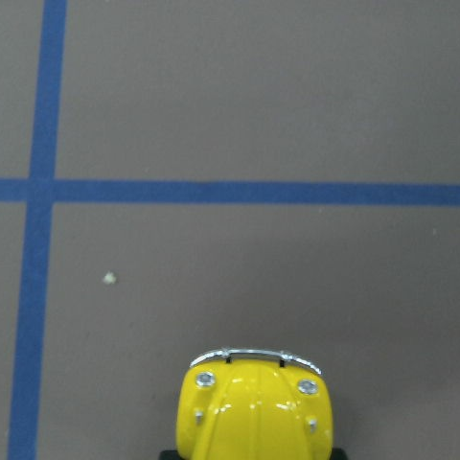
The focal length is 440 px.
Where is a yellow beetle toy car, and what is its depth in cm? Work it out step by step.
Location: (253, 404)
Endpoints: (178, 404), (330, 404)
Span in the image = 330 - 178 = 152 px
True span ≈ 4.5 cm
Distance from the camera = focal length · true span / span in the image = 440 · 4.5 / 152 = 13.0 cm
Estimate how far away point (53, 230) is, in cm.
17.9
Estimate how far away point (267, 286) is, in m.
0.180
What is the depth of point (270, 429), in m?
0.122
